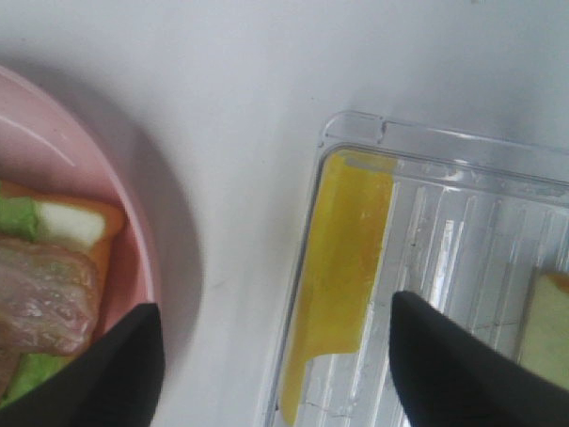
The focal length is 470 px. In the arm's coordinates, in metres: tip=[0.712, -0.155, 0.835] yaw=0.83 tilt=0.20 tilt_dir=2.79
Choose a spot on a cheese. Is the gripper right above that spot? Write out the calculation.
Cheese: pixel (340, 263)
Going straight down, the gripper lands at: (279, 240)
Error right in the image ≈ 0.027 m
Error up in the image ≈ -0.007 m
Image right, in the arm's axes = (cos(yaw), sin(yaw)) = (cos(0.83), sin(0.83)) = (0.675, 0.738)
Image up, in the arm's axes = (-sin(yaw), cos(yaw)) = (-0.738, 0.675)
Move = error right × image right + error up × image up = 0.027 × (0.675, 0.738) + (-0.007) × (-0.738, 0.675) = (0.023, 0.015) m
Goal = tip + move = (0.712, -0.155) + (0.023, 0.015) = (0.735, -0.140) m
Length of the move = √(0.023² + 0.015²) = 0.027 m
Lined up (within 0.02 m)? 0.027 ≥ 0.02, so no
